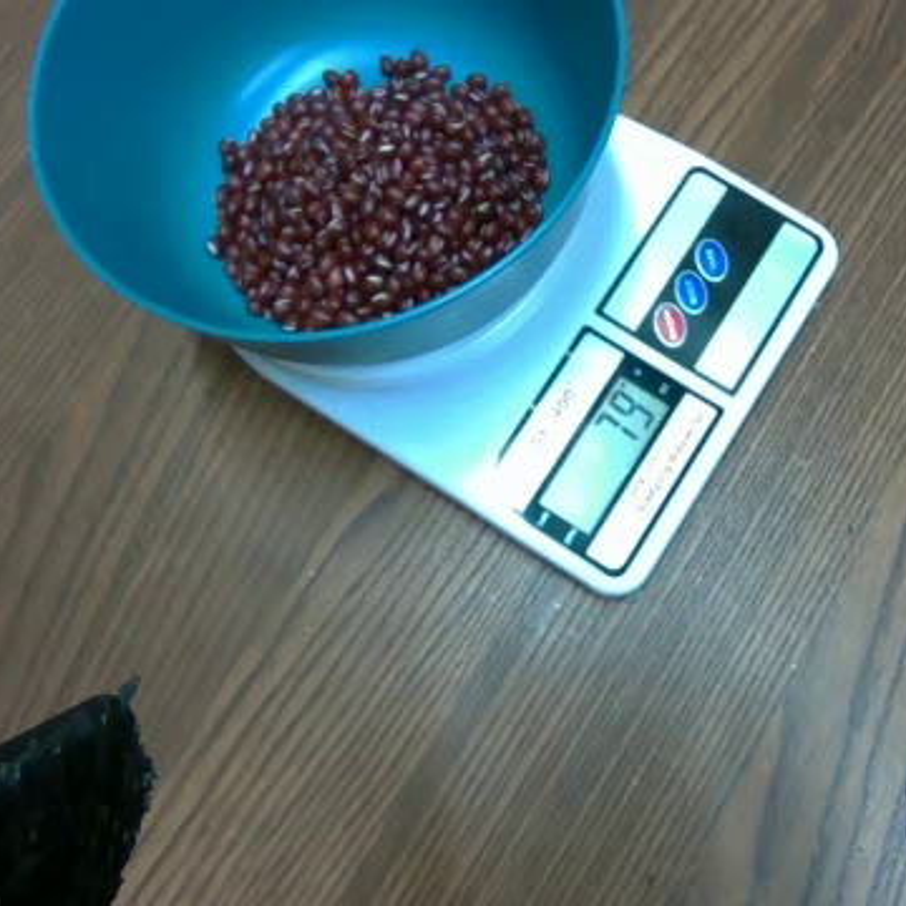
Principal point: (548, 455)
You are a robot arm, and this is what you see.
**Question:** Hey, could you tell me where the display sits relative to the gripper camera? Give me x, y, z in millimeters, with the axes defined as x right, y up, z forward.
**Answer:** (27, 10, 276)

